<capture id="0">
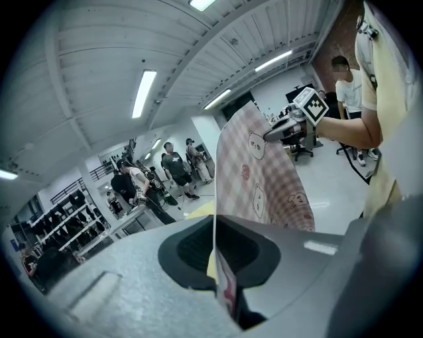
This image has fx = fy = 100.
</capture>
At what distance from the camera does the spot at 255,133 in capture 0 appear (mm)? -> 281
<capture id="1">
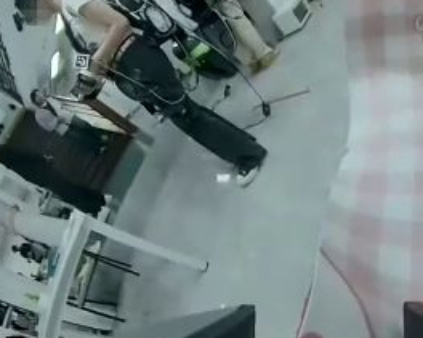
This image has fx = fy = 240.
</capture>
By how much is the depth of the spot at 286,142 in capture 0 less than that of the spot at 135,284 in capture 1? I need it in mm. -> 1864
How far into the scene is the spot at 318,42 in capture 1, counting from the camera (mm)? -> 1904
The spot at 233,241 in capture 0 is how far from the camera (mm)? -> 87
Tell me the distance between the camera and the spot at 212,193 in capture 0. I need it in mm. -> 2716
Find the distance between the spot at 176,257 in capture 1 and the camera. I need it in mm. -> 1364
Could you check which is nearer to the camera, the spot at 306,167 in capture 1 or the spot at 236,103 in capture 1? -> spot at 306,167 in capture 1
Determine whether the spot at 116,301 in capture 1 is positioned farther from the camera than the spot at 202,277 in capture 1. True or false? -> True.
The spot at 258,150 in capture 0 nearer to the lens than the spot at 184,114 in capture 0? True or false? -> True.
